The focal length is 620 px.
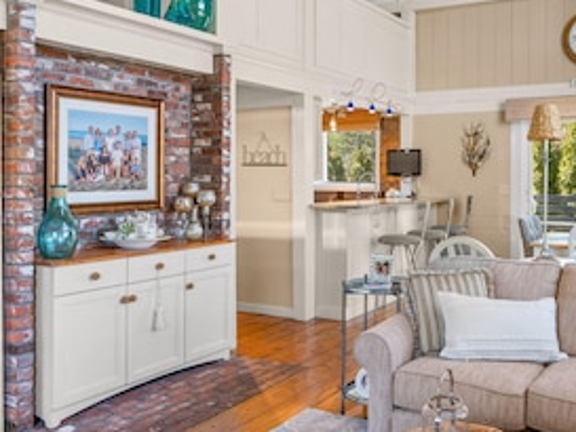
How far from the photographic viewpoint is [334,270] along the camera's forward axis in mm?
5898

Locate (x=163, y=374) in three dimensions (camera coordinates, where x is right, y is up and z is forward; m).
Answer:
(-0.77, -1.03, 4.32)

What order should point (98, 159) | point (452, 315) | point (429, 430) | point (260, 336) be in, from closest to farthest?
point (429, 430) < point (452, 315) < point (98, 159) < point (260, 336)

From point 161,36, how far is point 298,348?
251 centimetres

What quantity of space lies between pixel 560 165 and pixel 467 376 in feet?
15.9

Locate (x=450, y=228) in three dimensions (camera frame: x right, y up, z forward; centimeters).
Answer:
(189, -14, 690)

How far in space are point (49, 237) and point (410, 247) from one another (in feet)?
12.1

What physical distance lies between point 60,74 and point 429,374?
296 centimetres

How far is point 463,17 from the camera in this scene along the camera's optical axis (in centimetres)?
716

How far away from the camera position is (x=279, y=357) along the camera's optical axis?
4.76m

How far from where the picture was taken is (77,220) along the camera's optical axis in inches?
168

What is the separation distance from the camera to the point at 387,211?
253 inches

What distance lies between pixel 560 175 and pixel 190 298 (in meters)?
4.52

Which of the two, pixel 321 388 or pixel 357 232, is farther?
pixel 357 232

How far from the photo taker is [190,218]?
487 cm

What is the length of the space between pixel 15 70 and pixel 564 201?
18.5 feet

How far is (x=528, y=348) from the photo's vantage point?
2.76 metres

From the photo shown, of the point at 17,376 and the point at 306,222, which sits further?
the point at 306,222

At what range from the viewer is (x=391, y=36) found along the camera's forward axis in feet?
23.1

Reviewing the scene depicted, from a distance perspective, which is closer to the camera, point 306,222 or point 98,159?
point 98,159

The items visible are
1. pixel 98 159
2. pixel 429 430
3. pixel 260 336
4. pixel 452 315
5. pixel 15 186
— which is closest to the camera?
pixel 429 430

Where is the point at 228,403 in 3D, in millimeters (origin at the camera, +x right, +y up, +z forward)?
(-321, -1124, 3884)

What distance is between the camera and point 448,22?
286 inches
